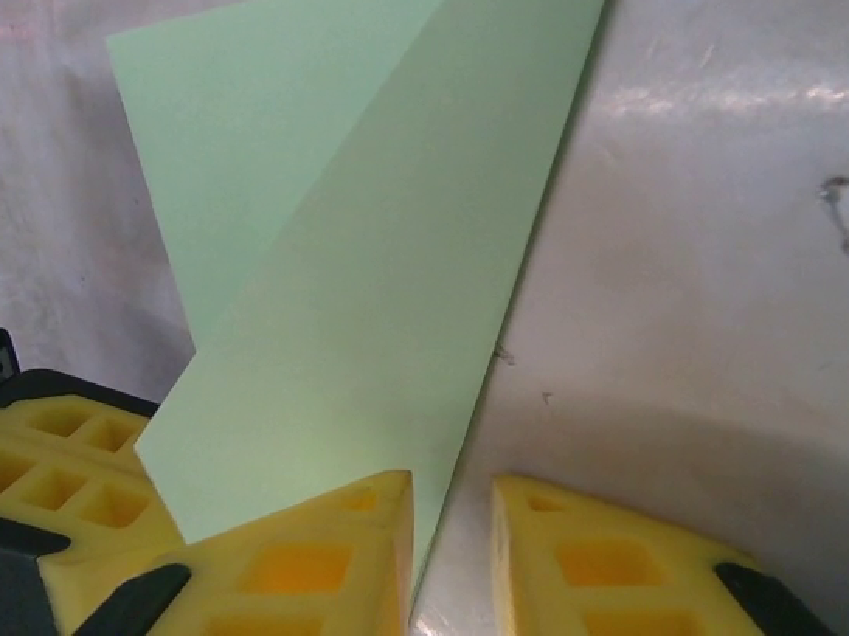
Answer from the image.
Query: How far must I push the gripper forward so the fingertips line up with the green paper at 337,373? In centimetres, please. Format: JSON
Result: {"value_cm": 1.2}
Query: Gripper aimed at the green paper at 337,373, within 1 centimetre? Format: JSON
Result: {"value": false}
